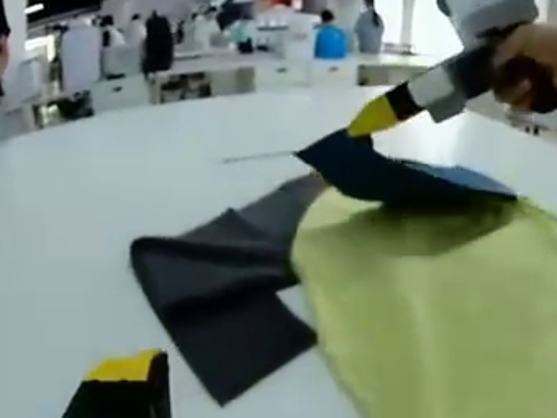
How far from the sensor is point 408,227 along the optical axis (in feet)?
1.15

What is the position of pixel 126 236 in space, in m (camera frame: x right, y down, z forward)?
(-0.177, 0.031, 0.375)

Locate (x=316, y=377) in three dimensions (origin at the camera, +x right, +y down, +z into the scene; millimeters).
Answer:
(21, 111, 211)

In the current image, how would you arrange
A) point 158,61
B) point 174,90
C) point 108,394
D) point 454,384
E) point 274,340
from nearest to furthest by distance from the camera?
point 108,394 → point 454,384 → point 274,340 → point 158,61 → point 174,90

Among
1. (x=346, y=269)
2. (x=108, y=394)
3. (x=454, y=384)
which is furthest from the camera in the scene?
(x=346, y=269)

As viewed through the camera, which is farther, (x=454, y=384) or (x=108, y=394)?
(x=454, y=384)

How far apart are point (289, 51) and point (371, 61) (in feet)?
2.46

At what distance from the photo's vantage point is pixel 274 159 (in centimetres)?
55.5

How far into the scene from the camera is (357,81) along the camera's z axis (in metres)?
2.66

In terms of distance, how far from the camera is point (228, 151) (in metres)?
0.60

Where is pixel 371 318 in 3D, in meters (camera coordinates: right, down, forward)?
(0.068, 0.084, 0.250)

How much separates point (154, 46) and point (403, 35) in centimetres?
453.3

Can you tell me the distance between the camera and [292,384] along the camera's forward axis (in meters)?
0.21

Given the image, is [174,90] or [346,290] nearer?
[346,290]

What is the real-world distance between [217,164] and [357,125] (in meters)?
0.32

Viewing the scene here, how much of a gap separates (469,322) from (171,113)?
896 millimetres

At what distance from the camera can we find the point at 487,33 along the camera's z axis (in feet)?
0.64

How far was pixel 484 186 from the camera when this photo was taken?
414 millimetres

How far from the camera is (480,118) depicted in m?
0.79

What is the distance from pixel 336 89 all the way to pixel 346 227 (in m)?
0.90

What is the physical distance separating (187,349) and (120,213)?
251 mm

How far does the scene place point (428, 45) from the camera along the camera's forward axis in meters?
4.71

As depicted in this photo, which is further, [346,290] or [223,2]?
[223,2]
